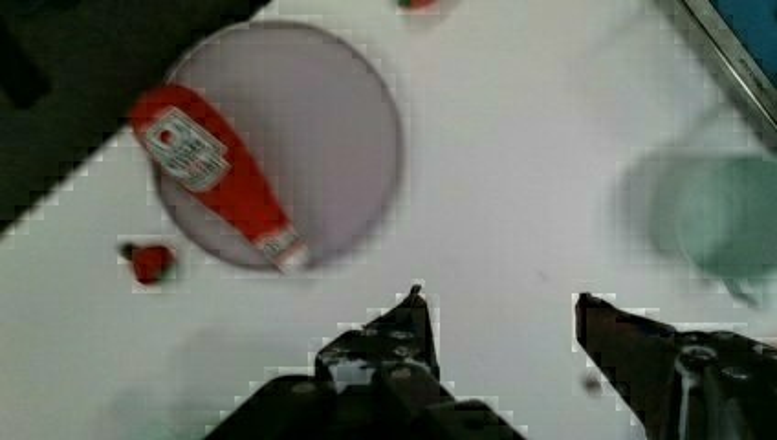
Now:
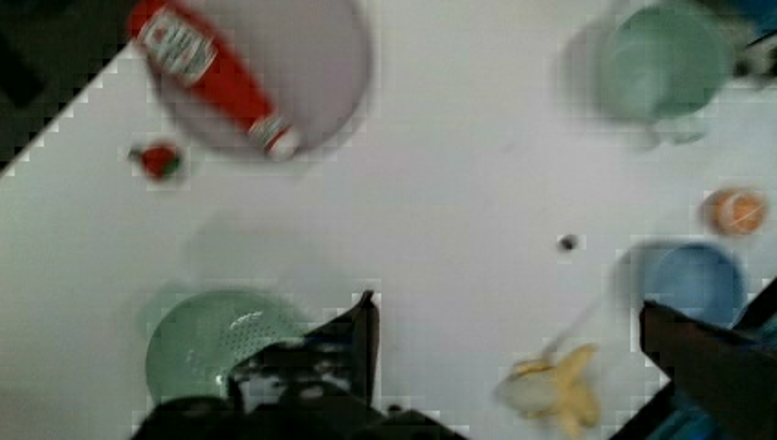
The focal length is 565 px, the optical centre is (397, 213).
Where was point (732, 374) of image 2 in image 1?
on the gripper
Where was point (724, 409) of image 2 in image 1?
on the gripper
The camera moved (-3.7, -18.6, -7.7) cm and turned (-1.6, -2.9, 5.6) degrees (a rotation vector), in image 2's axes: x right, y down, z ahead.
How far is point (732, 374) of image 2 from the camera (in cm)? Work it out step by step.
Match in image 1: it moves with the camera, so can't triangulate
Estimated depth ~ 12.7 cm
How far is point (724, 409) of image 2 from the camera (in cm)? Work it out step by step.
Match in image 1: it moves with the camera, so can't triangulate
Estimated depth ~ 13.0 cm
